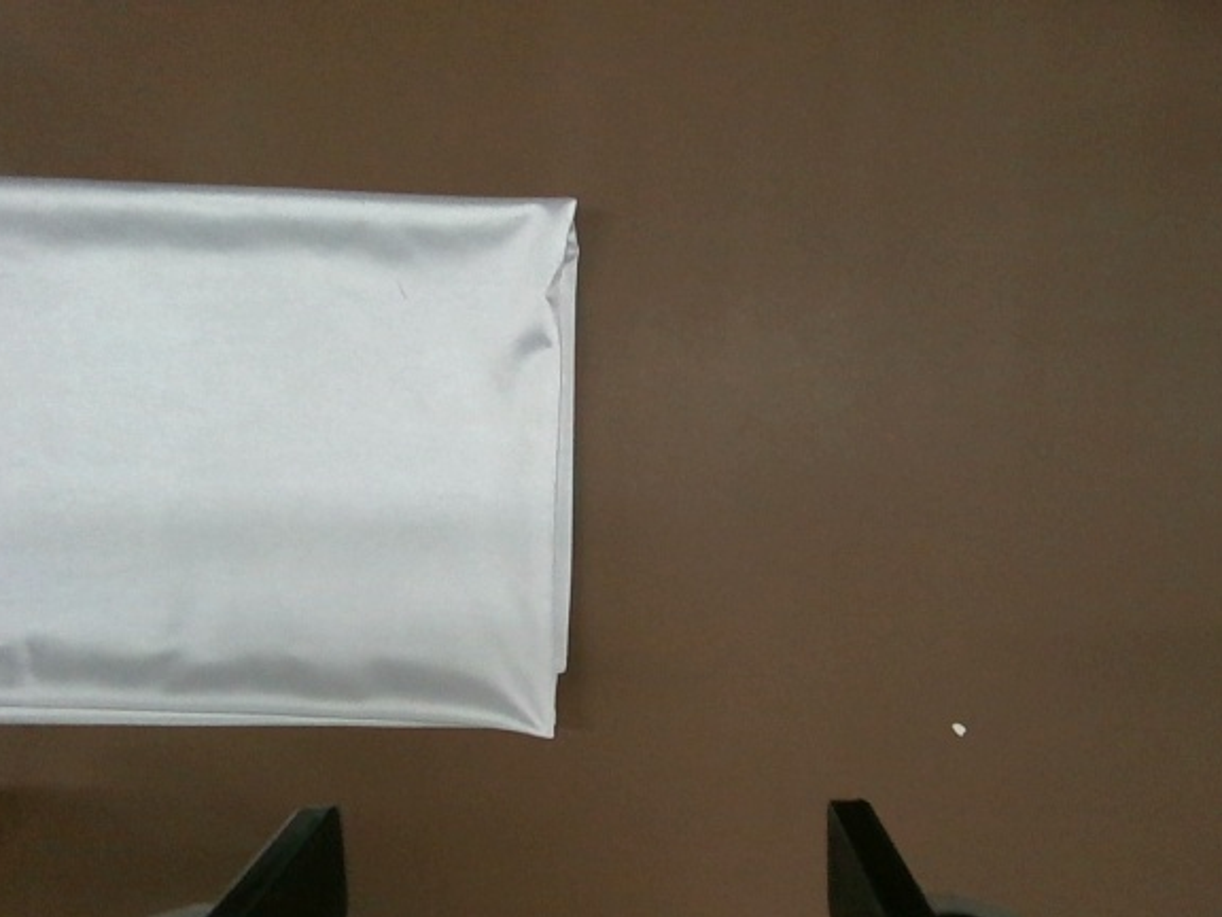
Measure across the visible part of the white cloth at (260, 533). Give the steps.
Actual size ≈ 34.6 cm
Edge pixels: (256, 723), (268, 192)
Apparent size = sqrt((268 - 256)^2 + (723 - 192)^2) = 531 px
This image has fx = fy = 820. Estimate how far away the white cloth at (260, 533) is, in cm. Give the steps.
Distance = focal length * actual size / apparent size = 820 * 34.6 / 531 = 53.4 cm
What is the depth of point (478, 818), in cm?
56.7
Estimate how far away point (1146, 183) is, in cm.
54.9
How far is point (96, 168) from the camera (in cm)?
51.9
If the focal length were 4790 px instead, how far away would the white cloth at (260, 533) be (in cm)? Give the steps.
Distance = focal length * actual size / apparent size = 4790 * 34.6 / 531 = 312.1 cm
